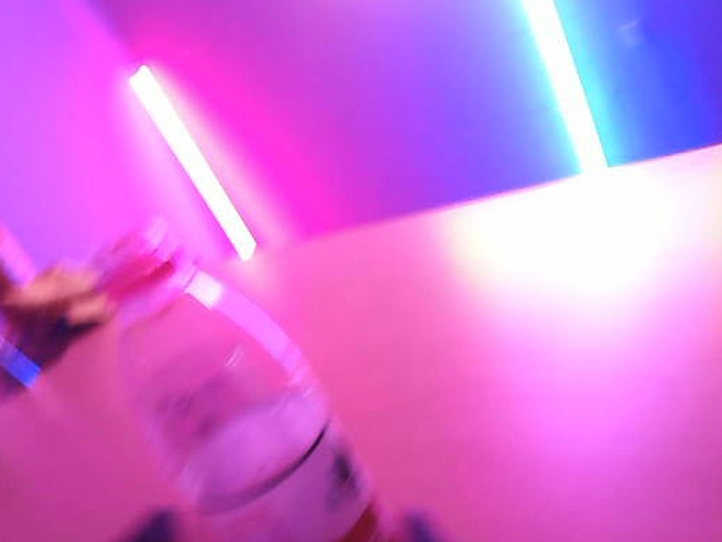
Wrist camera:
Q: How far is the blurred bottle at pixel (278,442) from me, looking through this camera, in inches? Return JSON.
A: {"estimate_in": 8.2}
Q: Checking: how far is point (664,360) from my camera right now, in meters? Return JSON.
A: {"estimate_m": 0.394}
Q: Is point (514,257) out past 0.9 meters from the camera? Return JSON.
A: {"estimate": false}
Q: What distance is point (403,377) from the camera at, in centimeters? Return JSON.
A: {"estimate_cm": 50.4}
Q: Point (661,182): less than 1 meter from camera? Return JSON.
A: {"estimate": true}
